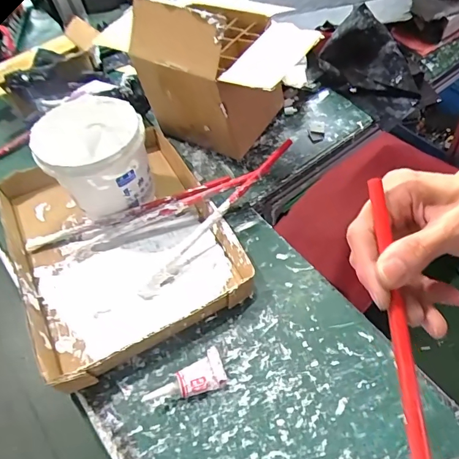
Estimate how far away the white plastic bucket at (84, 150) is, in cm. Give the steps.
Endpoints: (74, 99), (114, 213)
Physical span ~ 15.2 cm
Span in pixels = sqrt((114 - 74)**2 + (213 - 99)**2) = 121 px
Focal length ~ 420 px
Depth = focal length * physical span / span in pixels = 420 * 15.2 / 121 = 52.8 cm
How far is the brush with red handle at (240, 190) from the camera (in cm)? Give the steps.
Endpoints: (286, 140), (143, 298)
Physical span ~ 26.7 cm
Span in pixels = sqrt((286 - 143)**2 + (298 - 140)**2) = 213 px
Depth = focal length * physical span / span in pixels = 420 * 26.7 / 213 = 52.6 cm
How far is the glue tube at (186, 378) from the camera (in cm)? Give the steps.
Endpoints: (141, 401), (216, 347)
Physical span ~ 9.4 cm
Span in pixels = sqrt((216 - 141)**2 + (401 - 347)**2) = 92 px
Depth = focal length * physical span / span in pixels = 420 * 9.4 / 92 = 42.9 cm
